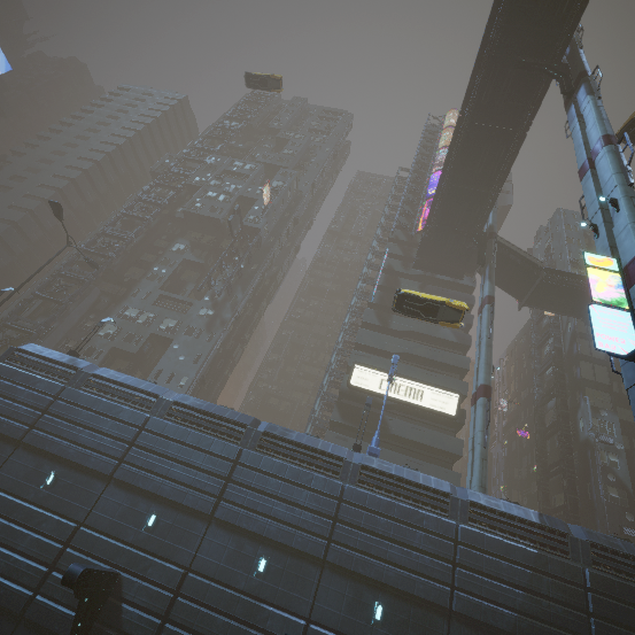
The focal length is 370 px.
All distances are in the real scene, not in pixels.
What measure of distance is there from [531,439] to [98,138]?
283 feet

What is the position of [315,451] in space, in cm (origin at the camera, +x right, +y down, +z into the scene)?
(-14, 776, 2152)

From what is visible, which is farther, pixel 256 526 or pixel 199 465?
pixel 199 465

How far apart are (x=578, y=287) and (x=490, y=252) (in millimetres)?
9994

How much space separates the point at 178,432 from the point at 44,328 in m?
29.1

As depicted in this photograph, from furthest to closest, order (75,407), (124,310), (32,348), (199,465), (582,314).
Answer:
(124,310) → (582,314) → (32,348) → (75,407) → (199,465)

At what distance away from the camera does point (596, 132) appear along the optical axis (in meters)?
18.4

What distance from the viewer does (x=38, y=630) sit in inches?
646

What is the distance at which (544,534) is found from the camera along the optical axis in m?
19.0

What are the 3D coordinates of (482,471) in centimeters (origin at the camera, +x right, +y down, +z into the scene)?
(1032, 958, 2306)

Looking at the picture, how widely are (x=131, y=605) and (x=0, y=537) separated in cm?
746

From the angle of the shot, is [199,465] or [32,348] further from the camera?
[32,348]

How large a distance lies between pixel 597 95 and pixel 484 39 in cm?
1144

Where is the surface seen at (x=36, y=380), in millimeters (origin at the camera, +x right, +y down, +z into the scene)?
(-17565, 3905, 23286)

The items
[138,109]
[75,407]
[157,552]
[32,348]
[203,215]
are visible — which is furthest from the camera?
[138,109]

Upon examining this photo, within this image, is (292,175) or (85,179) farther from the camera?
(85,179)

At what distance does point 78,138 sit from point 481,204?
2891 inches

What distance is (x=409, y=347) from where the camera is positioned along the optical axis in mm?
39021

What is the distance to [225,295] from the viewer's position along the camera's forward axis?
152 ft

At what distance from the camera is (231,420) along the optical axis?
22.4 meters

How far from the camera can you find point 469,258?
41.6 meters

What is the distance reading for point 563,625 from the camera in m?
16.5

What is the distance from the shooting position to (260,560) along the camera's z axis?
1786 cm
